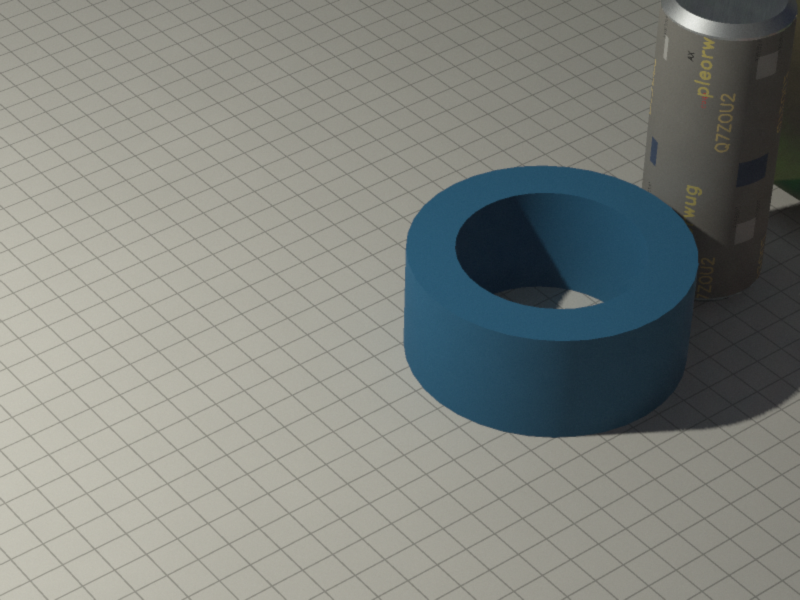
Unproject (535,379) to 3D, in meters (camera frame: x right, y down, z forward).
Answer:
(0.051, 0.030, 0.896)

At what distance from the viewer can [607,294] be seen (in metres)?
0.98

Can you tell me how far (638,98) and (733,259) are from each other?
159 millimetres

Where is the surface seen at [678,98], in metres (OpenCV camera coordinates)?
(0.109, -0.079, 0.925)

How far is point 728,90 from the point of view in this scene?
913mm

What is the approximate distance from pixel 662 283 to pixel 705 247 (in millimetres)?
54

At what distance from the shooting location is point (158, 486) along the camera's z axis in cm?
88.8

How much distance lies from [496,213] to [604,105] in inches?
6.31

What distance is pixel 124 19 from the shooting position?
115.0 centimetres

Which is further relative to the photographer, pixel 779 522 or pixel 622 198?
pixel 622 198

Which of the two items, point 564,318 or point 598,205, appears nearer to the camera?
point 564,318

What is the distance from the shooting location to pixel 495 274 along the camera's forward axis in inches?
38.50

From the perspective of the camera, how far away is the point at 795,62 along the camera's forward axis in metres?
1.11

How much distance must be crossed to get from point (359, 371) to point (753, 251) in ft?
0.56

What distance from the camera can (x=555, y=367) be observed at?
0.89 meters

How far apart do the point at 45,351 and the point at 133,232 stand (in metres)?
0.09

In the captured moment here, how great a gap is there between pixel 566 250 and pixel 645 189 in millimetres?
41

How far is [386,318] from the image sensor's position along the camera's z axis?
3.182 feet

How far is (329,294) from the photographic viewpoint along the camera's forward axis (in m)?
0.98

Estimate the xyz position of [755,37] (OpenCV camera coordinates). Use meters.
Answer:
(0.135, -0.100, 0.900)
